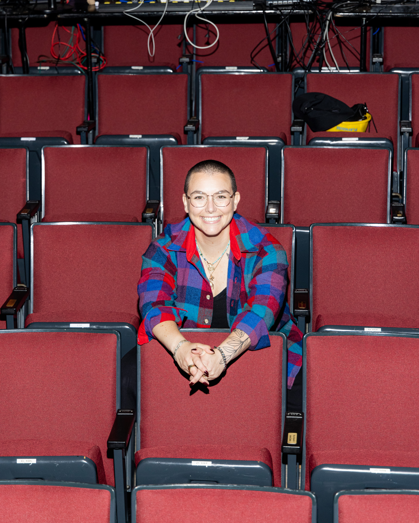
what depth is the yellow plastic bucket seen at (x=352, y=125) at
4.6 m

The smiling woman seen at (x=215, y=281): how wide?
0.5 m

From this vantage point, how far off is the wire-rimmed glasses seen at (x=216, y=197)?
3.1 m

Please estimate how far the yellow plastic bucket seen at (x=352, y=125) lies from the gold chain necklace seen at (x=210, y=264).
1.6 m

The smiling woman seen at (x=215, y=281) is how far from the camera?
3.2 m

